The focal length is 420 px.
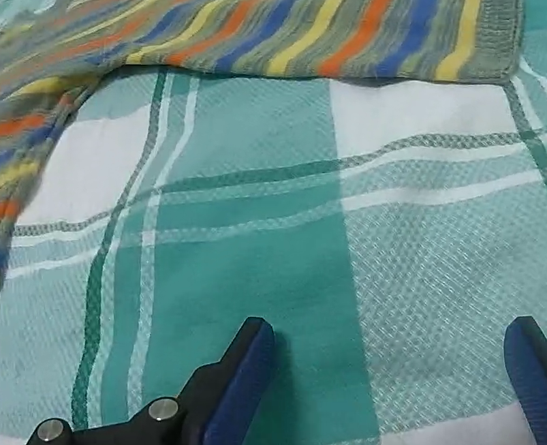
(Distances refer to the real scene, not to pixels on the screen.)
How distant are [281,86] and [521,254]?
0.120 meters

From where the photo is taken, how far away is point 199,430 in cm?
7.2

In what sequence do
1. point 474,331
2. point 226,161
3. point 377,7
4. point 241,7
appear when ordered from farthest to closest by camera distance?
point 241,7, point 377,7, point 226,161, point 474,331

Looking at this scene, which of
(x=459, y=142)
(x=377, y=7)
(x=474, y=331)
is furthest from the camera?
(x=377, y=7)

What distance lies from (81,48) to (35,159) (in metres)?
0.098

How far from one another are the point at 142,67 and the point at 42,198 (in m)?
0.093

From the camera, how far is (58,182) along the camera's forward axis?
18.7 cm

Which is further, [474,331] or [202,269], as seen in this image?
[202,269]

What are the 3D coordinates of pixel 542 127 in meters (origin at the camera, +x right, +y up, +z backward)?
(0.094, 0.034, -0.124)

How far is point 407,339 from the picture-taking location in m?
0.105

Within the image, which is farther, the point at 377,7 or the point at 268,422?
the point at 377,7

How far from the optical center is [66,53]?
25.3cm

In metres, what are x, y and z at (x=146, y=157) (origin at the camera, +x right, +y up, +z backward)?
(-0.056, 0.027, -0.176)

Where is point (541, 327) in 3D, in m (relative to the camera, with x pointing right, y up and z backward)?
(0.071, -0.030, -0.094)

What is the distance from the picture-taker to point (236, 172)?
15.5 centimetres

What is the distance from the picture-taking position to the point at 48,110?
22.4 cm

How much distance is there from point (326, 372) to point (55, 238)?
0.127 m

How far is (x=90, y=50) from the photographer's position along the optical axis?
0.249 metres

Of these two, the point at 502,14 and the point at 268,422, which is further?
the point at 502,14

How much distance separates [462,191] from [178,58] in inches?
6.30

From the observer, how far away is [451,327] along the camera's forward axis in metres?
0.103

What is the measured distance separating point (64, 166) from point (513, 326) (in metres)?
0.203

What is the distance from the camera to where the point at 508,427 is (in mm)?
85
